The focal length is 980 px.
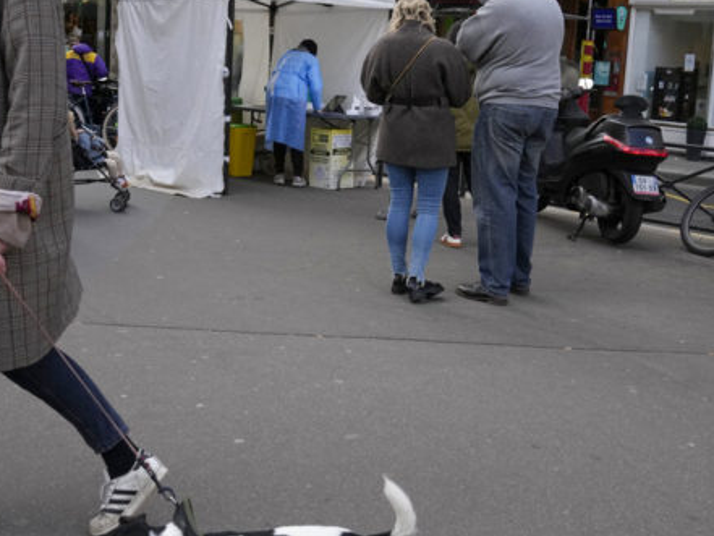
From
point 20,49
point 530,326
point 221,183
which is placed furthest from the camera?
point 221,183

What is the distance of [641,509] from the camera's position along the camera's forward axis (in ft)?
10.6

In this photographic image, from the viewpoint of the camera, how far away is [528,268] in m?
6.28

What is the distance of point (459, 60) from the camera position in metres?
5.73

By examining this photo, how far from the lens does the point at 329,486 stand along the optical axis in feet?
10.7

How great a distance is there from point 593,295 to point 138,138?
6.19m

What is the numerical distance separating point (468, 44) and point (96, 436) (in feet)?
12.5

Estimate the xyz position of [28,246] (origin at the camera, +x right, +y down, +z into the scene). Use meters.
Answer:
(-0.87, -0.06, 2.57)

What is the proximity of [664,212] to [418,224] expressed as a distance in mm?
5347

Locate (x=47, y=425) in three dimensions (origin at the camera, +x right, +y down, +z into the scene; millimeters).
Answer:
(-1155, 585, 3659)

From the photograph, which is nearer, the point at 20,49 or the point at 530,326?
the point at 20,49

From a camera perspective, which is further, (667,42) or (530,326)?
(667,42)

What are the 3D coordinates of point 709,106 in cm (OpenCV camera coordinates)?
(715, -329, 1985)

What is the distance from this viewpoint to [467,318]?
218 inches

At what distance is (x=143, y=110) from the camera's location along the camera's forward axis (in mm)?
10782

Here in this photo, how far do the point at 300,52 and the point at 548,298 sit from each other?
580 centimetres

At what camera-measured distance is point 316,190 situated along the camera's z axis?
35.5 feet

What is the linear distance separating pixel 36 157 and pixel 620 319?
4.09m

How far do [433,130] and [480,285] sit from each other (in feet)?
3.33

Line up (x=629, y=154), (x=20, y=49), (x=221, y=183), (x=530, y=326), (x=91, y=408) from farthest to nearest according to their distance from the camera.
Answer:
(x=221, y=183) > (x=629, y=154) > (x=530, y=326) > (x=91, y=408) > (x=20, y=49)

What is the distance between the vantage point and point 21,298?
8.41 feet

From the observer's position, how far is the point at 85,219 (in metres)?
8.17

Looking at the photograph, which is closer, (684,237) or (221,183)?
(684,237)
